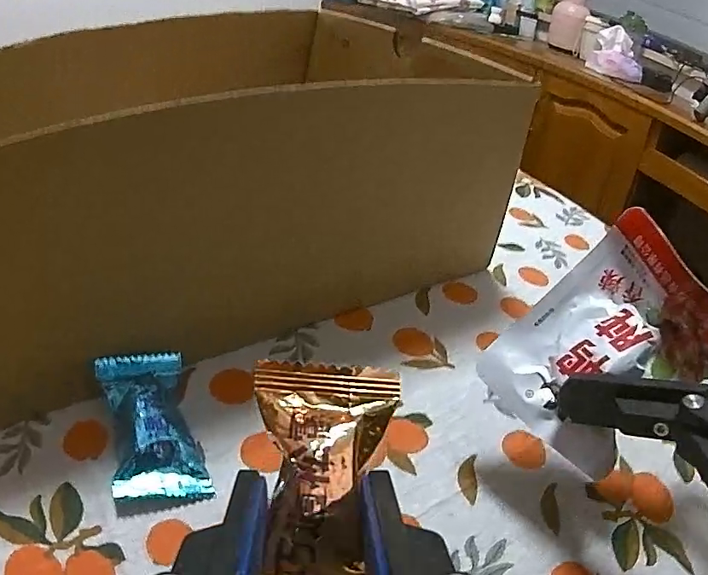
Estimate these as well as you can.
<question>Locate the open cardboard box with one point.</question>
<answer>185,229</answer>
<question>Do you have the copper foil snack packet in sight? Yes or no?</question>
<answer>yes</answer>
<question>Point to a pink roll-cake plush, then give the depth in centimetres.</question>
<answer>The camera can't see the pink roll-cake plush from here.</answer>
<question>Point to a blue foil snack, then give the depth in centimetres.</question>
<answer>151,430, 18cm</answer>
